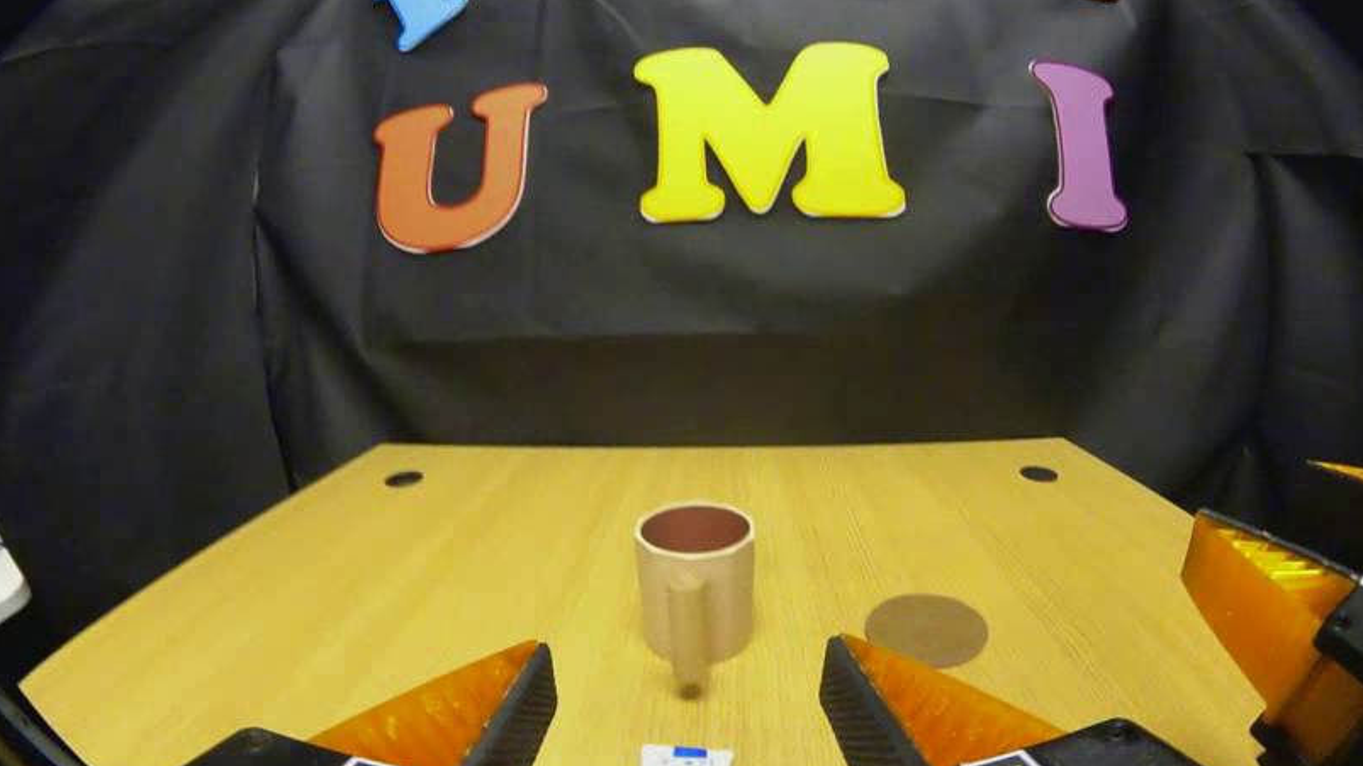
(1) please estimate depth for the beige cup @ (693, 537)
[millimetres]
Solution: 324 millimetres.
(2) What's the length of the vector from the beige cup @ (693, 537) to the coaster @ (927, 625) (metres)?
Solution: 0.171 metres.
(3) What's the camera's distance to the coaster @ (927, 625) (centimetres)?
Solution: 31.3 centimetres.
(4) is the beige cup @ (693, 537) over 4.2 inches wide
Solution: No.
